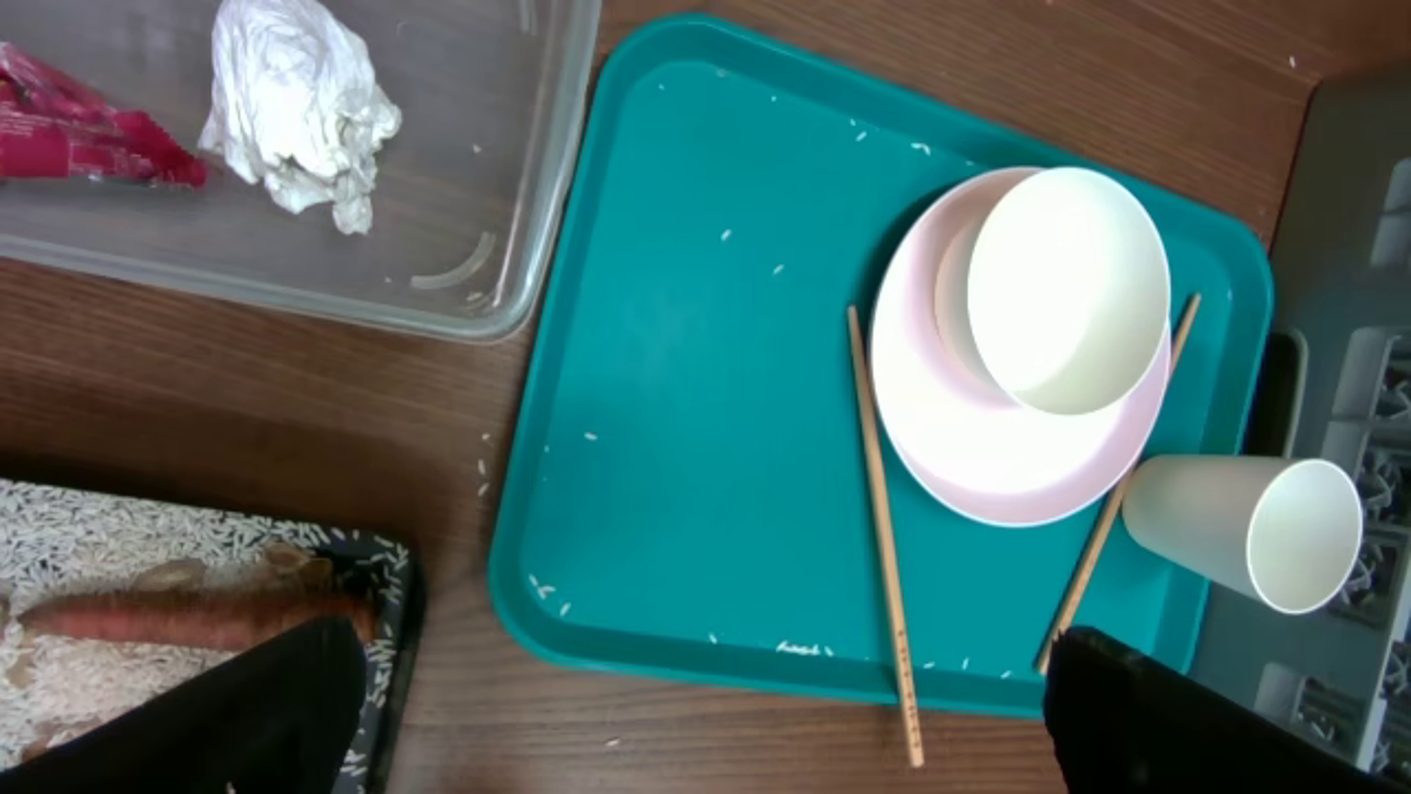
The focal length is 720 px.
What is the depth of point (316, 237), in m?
0.30
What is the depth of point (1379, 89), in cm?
40.9
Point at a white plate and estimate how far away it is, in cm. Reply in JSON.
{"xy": [968, 442], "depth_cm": 38.3}
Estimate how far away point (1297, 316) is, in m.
0.42
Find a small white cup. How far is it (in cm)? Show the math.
Location: (1246, 530)
Opposite edges: (1238, 591), (1245, 457)
Span in the image = √((1245 − 1238)² + (591 − 457)²) = 134 px
Real span ≈ 6.8 cm
Depth = focal length × real span / span in the image = 720 × 6.8 / 134 = 36.5 cm
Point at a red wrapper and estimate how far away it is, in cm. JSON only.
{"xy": [78, 133], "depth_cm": 24.7}
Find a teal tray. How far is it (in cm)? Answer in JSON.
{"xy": [706, 331], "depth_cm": 34.6}
